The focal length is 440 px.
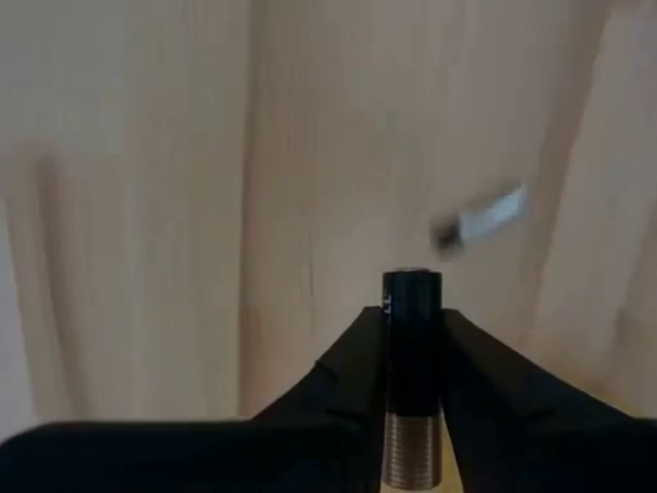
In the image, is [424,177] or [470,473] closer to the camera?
[470,473]

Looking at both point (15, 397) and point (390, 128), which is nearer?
point (390, 128)

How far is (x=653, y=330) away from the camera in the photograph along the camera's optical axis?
21.3cm

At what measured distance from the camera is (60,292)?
0.199 m

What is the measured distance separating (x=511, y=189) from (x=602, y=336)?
0.096m

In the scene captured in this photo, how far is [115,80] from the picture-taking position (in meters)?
0.173

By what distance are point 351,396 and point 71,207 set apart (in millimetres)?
167

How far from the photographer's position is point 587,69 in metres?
0.174

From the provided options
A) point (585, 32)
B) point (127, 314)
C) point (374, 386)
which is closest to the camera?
point (374, 386)

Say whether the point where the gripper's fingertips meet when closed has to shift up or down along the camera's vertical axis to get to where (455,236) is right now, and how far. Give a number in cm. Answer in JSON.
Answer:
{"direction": "up", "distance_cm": 2.5}

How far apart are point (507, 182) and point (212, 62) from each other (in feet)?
0.424

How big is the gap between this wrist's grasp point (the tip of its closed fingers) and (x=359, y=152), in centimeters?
9.5

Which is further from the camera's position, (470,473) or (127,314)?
(127,314)

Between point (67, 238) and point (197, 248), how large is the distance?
0.052 metres

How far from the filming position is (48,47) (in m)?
0.169

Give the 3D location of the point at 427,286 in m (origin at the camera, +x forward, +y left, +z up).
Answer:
(0.097, -0.022, -0.009)

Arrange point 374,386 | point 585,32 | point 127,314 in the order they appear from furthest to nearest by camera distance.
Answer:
1. point 127,314
2. point 585,32
3. point 374,386

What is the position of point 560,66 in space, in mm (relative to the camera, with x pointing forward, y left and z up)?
(173, -95, 74)

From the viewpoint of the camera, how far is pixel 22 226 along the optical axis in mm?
189

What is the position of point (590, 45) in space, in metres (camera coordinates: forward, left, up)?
(0.171, -0.106, 0.082)

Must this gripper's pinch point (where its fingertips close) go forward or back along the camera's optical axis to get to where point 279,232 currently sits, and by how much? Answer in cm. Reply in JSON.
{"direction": "forward", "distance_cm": 8.5}

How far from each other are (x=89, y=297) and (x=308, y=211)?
10.2 centimetres

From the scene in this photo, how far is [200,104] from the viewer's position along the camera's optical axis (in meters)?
0.176

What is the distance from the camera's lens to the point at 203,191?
186 millimetres

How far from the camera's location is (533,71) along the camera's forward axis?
17.4 centimetres

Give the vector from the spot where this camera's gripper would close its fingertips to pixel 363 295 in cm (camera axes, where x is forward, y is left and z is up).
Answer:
(9.5, 0.3, -0.2)

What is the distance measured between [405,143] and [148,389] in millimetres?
163
